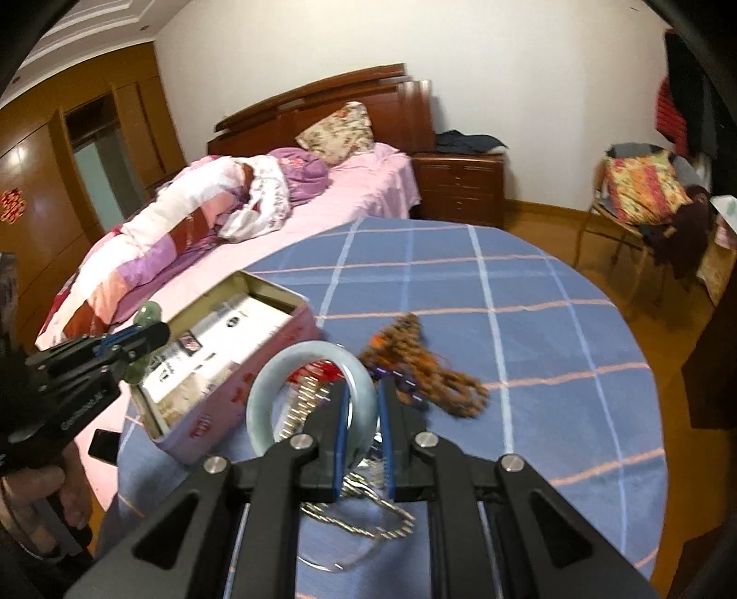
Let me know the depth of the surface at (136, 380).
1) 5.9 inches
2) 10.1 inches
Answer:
1)
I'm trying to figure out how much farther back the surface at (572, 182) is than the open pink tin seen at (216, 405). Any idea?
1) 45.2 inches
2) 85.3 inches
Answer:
1)
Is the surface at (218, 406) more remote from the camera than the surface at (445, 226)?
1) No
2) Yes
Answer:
1)
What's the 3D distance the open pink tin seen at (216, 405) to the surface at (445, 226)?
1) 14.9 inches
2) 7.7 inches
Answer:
1)
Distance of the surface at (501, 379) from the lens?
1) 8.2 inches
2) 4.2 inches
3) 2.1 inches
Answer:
1)
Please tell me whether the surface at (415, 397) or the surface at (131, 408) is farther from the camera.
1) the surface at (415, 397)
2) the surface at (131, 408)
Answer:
2)
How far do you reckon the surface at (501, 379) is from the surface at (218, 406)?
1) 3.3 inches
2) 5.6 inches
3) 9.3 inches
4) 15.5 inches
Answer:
3)
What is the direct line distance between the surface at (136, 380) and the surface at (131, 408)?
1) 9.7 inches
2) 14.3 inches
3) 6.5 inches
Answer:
3)
